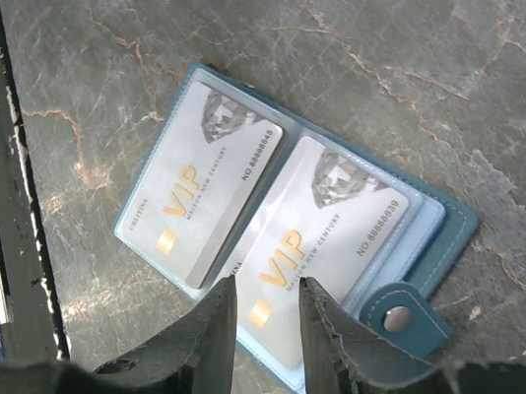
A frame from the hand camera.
To reach the credit card at x=220, y=140, the hand has to go left.
From the viewpoint of this photo, the credit card at x=220, y=140 is 20 cm away.
